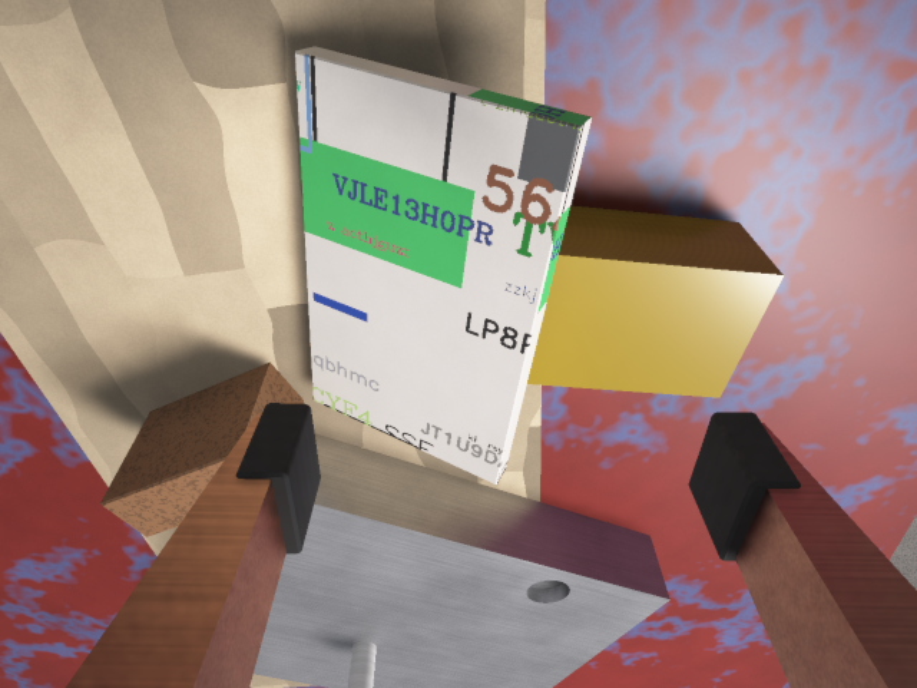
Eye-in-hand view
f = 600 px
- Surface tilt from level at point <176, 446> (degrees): 90
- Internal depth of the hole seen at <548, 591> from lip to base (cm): 0.7
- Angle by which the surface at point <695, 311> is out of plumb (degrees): 90
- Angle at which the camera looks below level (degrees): 52
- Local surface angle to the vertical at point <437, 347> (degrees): 63
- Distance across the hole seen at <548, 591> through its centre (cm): 2.1
